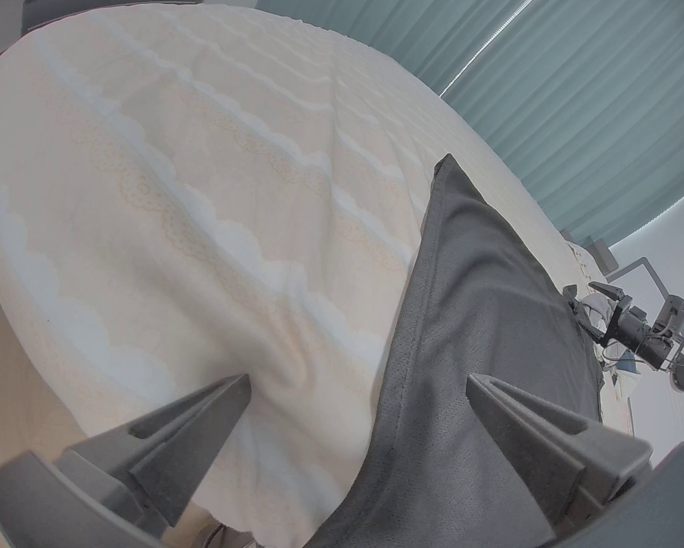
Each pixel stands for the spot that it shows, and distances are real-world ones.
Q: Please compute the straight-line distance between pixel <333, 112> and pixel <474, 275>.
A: roughly 199 millimeters
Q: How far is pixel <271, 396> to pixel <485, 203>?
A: roughly 336 millimeters
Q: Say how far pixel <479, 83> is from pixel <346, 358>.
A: roughly 1706 millimeters
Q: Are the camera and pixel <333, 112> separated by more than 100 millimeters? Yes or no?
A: yes
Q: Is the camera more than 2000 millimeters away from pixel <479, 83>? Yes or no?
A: no
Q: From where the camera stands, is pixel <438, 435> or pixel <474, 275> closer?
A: pixel <438, 435>
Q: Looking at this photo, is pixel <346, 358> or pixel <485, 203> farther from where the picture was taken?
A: pixel <485, 203>
